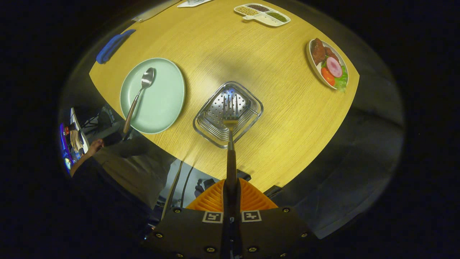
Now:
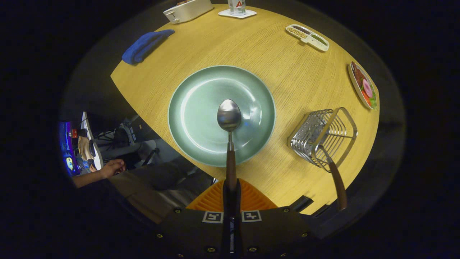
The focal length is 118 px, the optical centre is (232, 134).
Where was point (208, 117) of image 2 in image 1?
[146, 99]
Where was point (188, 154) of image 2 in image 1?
[136, 128]
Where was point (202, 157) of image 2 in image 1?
[145, 129]
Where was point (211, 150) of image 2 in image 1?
[150, 123]
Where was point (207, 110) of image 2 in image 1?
[146, 94]
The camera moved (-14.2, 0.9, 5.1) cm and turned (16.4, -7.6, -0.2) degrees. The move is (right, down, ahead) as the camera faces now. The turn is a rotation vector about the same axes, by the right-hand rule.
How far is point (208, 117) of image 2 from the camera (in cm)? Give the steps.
Same point in image 1: (146, 99)
Lens distortion: too large to triangulate
Depth by eye ≈ 23.5 cm
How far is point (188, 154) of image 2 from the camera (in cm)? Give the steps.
Same point in image 1: (136, 128)
Lens distortion: too large to triangulate
Depth by eye ≈ 21.8 cm
